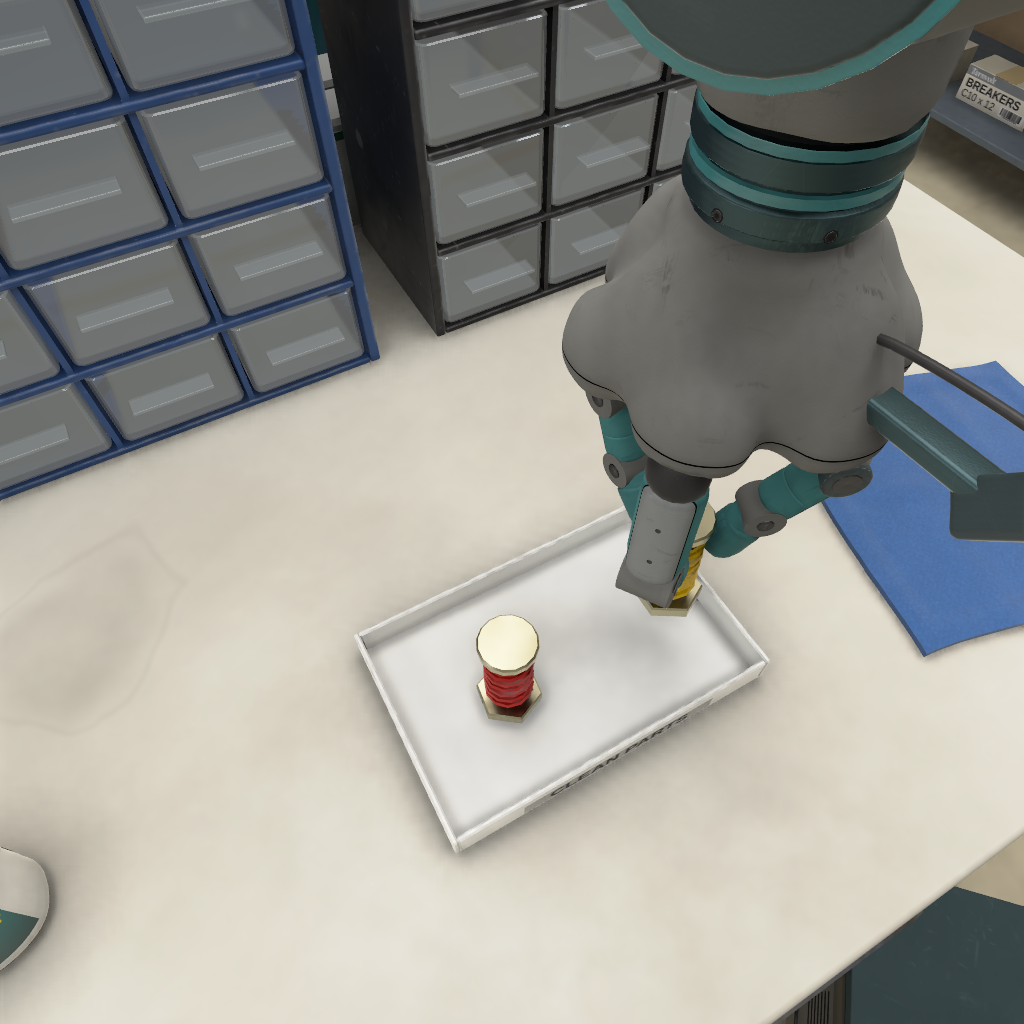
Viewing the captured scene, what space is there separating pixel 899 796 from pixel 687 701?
0.390ft

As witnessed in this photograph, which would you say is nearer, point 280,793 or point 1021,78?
point 280,793

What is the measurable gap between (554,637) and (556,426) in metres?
0.172

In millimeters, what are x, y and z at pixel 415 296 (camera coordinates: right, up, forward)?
(-80, 178, 614)

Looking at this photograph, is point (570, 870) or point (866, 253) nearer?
point (866, 253)

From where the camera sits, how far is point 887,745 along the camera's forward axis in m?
0.414

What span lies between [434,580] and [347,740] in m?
0.111

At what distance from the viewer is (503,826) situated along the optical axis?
1.283ft

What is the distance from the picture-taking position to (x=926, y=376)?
1.866 ft

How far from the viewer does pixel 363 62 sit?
1.627 feet

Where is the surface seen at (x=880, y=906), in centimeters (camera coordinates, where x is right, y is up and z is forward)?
(18.2, -19.5, 36.8)

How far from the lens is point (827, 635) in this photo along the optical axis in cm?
45.2

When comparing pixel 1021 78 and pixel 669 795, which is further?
pixel 1021 78

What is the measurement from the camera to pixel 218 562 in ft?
1.593

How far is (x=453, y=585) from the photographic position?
0.474 metres

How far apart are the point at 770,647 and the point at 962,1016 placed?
2.170ft

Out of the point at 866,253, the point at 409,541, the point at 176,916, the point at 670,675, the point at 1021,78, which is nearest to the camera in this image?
the point at 866,253

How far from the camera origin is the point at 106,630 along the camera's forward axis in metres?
0.458

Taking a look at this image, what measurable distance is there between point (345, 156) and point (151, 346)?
261 millimetres

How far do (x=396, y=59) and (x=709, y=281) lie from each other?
0.333 m

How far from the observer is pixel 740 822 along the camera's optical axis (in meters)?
0.391

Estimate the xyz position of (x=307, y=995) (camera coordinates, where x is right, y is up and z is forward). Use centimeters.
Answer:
(-9.6, -22.7, 34.9)

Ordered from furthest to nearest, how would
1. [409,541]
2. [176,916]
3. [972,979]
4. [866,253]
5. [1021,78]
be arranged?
[1021,78]
[972,979]
[409,541]
[176,916]
[866,253]
